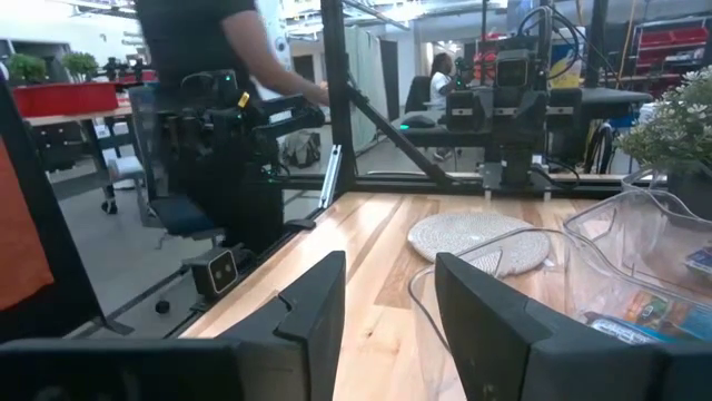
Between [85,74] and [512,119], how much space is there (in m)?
3.113

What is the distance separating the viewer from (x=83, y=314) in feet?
5.723

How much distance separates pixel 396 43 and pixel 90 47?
151.80 inches

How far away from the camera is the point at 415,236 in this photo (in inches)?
21.56

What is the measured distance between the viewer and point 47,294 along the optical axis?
158.8 cm

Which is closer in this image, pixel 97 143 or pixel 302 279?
pixel 302 279

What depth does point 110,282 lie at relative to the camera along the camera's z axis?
2182 millimetres

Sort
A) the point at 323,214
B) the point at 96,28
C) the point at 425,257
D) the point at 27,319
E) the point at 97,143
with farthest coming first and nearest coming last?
the point at 96,28 > the point at 97,143 > the point at 27,319 > the point at 323,214 > the point at 425,257

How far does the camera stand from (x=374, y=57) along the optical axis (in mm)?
4784

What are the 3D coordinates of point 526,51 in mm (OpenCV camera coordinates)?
(253, -225, 535)

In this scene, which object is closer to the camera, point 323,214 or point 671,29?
point 323,214

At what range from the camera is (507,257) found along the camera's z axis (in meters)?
0.478

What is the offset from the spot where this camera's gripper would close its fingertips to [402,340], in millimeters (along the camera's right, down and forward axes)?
(34, 116, 246)

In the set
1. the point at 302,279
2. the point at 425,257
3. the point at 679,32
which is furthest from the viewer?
the point at 679,32

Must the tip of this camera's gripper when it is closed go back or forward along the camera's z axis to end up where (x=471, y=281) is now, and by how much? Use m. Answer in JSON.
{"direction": "back", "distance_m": 0.025}

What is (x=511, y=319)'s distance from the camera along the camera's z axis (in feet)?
0.216

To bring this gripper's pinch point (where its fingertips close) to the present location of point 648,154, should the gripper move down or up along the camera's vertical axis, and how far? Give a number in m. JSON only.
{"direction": "up", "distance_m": 0.088}

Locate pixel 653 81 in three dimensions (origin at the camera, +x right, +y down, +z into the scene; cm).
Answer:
(327.5, -133.5, 395.0)

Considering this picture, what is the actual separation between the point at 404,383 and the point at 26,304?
190.2 centimetres

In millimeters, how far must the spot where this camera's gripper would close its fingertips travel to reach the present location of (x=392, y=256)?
416

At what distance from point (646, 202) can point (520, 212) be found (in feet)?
0.817

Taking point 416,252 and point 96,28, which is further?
point 96,28

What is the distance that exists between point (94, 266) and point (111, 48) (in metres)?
3.602

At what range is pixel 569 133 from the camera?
1.817ft

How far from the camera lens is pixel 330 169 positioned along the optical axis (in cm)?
77.7

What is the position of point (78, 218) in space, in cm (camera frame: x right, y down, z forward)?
(-261.5, 15.0, 335.9)

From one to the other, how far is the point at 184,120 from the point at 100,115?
2.429 m
